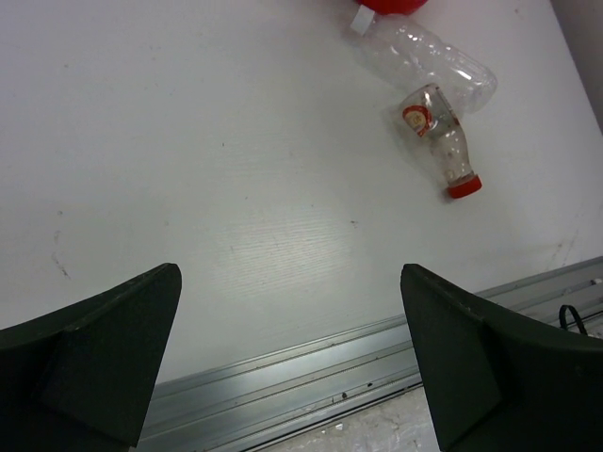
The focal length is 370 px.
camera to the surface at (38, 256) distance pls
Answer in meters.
0.312 m

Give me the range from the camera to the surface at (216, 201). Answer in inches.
14.8 in

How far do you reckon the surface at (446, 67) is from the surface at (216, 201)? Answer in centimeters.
34.8 cm

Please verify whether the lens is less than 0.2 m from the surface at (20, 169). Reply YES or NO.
NO

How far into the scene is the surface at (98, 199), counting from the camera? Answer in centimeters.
33.8 cm

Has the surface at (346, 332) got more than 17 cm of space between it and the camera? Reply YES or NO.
YES

